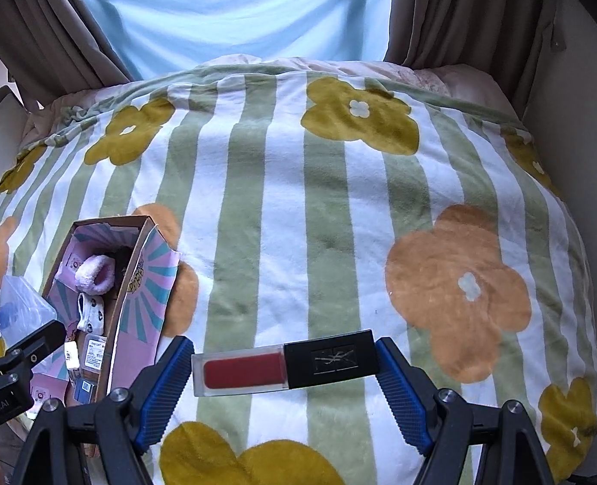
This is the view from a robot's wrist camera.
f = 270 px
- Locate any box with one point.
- x=125, y=287
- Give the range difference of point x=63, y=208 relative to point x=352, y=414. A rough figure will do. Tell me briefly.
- Looks like 166 millimeters.
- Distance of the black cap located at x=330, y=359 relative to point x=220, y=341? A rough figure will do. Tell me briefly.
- approx 265 millimeters
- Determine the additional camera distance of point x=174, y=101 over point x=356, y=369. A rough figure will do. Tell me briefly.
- Approximately 456 millimeters.
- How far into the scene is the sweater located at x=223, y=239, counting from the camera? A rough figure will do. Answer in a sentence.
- I can't find the sweater in this picture.
